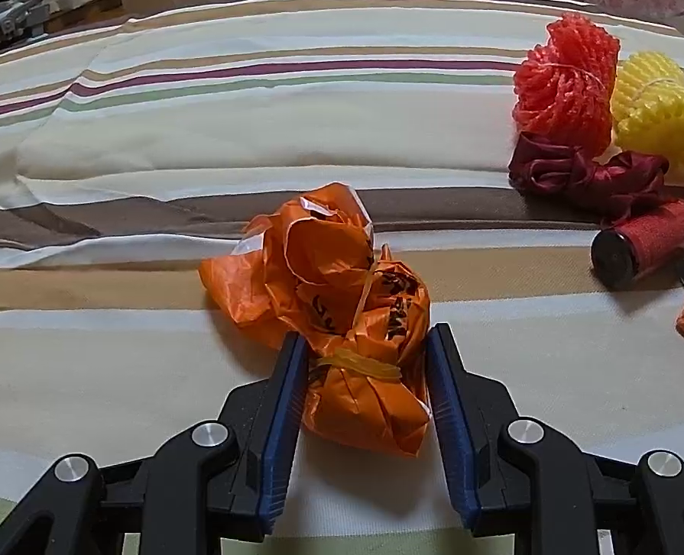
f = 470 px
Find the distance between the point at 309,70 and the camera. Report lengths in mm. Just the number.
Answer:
261
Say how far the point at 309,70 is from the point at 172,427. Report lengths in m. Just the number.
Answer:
0.215
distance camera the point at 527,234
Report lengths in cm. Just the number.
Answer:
17.8
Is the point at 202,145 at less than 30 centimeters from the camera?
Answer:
yes
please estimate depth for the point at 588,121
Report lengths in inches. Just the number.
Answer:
7.1
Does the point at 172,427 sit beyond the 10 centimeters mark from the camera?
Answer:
yes
